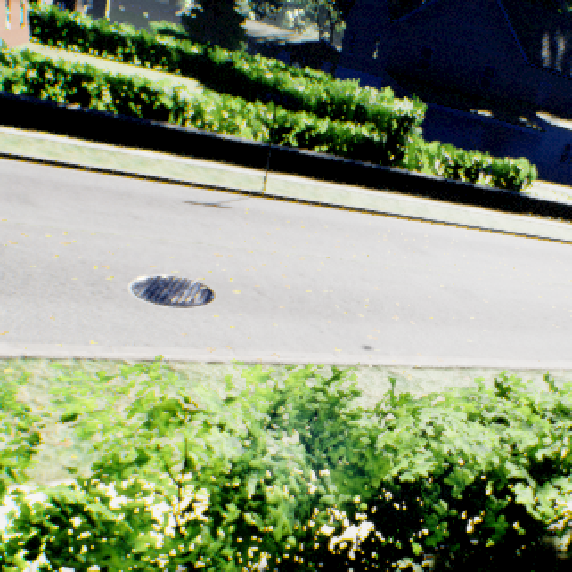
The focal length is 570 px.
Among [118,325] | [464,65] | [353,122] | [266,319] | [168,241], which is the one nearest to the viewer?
[118,325]

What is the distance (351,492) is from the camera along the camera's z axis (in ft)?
8.55

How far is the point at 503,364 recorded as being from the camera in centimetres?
799

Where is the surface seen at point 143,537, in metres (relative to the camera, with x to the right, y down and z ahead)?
(-0.90, 1.65, 3.83)

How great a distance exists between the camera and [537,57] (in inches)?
1582

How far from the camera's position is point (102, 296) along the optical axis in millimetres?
8269

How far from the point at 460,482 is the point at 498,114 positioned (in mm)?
38157

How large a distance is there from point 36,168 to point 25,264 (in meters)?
5.69

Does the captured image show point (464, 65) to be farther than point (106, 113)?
Yes

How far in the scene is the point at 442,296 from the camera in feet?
35.0

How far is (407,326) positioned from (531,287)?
198 inches

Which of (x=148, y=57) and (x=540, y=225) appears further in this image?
(x=148, y=57)

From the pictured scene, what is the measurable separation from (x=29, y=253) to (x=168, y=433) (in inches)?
257

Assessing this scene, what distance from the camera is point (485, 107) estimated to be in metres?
37.2

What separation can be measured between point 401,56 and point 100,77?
84.1 feet

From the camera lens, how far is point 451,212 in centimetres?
1831

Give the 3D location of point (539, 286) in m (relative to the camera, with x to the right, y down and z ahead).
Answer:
(5.97, -0.01, 12.63)

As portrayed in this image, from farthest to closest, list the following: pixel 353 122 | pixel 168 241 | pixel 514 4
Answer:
pixel 514 4, pixel 353 122, pixel 168 241

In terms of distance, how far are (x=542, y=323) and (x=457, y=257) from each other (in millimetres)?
3676

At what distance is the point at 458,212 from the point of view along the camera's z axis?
60.9 feet

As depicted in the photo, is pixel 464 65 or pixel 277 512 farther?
pixel 464 65

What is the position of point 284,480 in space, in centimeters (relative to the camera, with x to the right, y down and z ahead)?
(0, 89, 257)

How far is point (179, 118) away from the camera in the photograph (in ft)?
60.5
